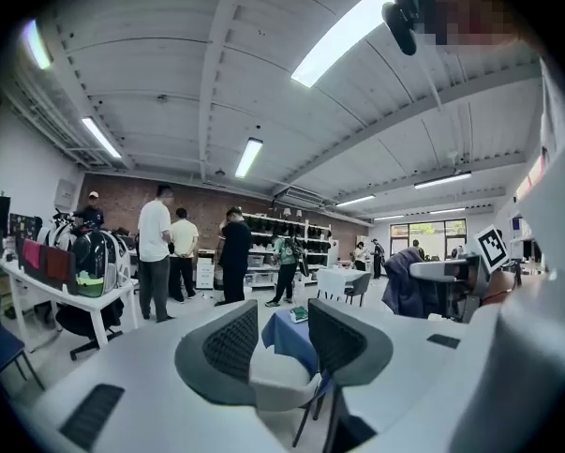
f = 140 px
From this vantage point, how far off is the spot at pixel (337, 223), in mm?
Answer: Depth: 5405 millimetres.
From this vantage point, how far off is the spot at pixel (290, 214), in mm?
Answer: Depth: 4370 millimetres.
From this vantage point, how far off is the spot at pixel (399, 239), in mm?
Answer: Depth: 4535 millimetres.
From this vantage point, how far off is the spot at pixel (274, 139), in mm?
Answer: Depth: 2164 millimetres.
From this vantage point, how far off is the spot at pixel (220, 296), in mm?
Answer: Depth: 2628 millimetres.
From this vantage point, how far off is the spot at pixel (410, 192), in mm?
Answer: Depth: 3251 millimetres.
